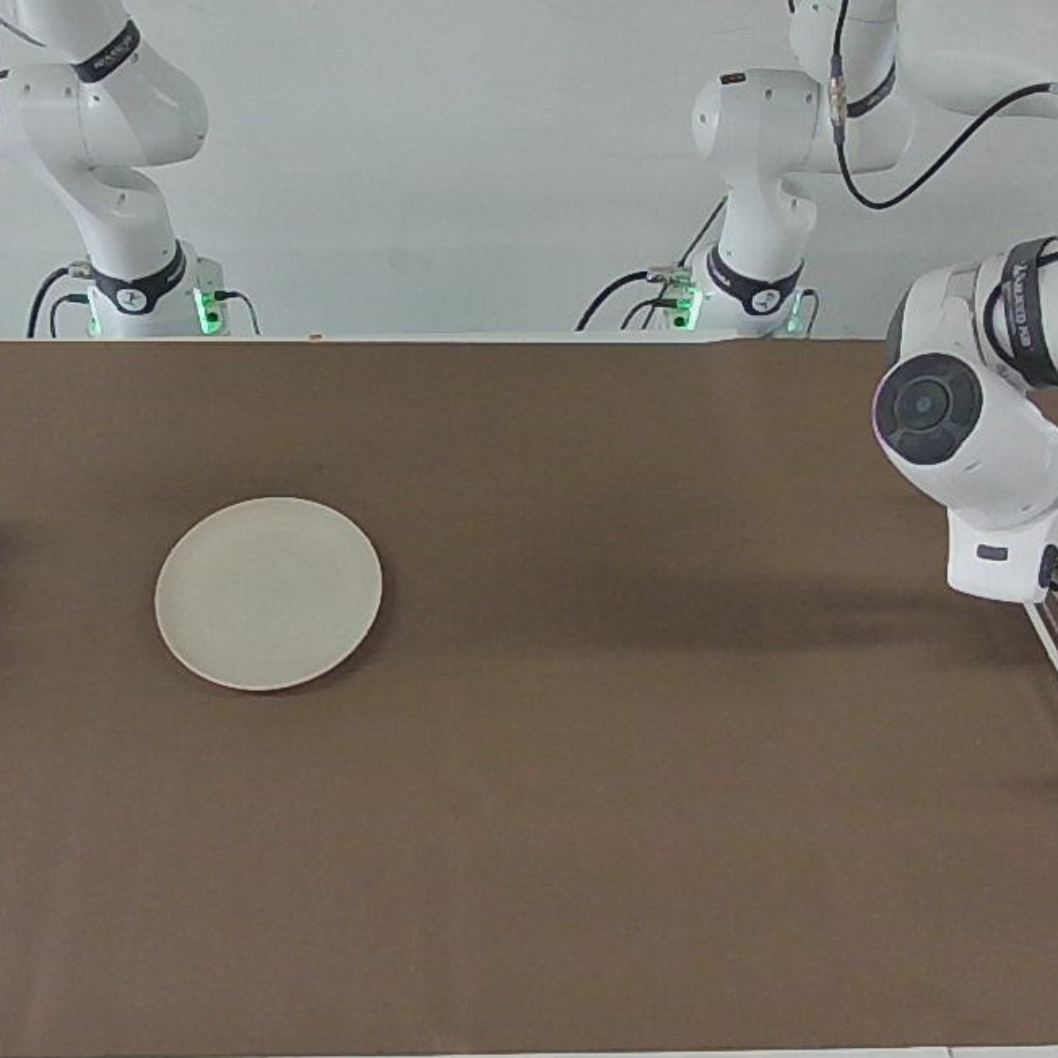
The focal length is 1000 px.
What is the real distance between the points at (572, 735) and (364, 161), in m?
1.193
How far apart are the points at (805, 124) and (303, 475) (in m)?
0.685
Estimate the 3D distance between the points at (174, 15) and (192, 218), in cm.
37.3
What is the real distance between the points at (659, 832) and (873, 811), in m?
0.197
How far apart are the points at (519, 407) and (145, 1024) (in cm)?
74.5
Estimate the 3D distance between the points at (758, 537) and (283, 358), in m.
0.599
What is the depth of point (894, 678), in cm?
98.3
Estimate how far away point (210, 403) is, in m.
1.179
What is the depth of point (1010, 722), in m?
0.959
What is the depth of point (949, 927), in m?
0.844
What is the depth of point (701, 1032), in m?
0.792
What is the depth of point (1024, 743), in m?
0.950
